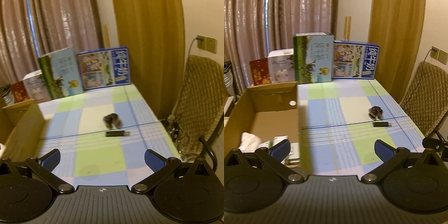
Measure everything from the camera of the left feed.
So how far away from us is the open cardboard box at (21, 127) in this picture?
The open cardboard box at (21, 127) sits about 36.8 centimeters away.
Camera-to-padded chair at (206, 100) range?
Depth: 56.5 centimeters.
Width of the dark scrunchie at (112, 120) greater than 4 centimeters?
Yep.
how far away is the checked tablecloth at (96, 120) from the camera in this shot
The checked tablecloth at (96, 120) sits about 52.6 centimeters away.
